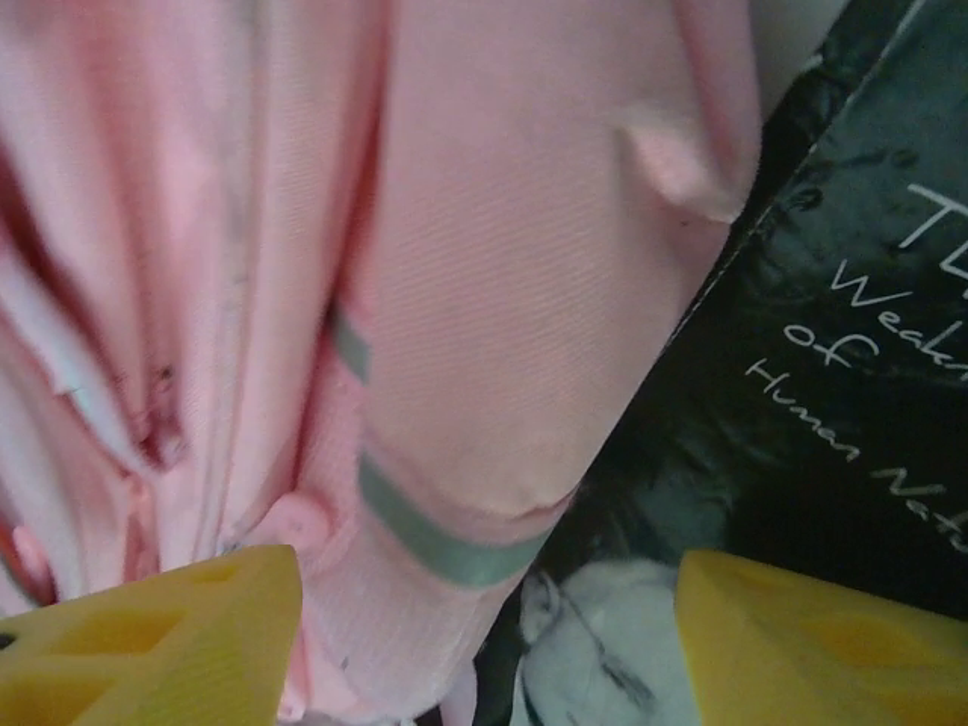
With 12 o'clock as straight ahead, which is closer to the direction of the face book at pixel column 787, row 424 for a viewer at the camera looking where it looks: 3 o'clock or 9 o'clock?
3 o'clock
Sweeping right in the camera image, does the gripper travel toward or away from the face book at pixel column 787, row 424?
toward
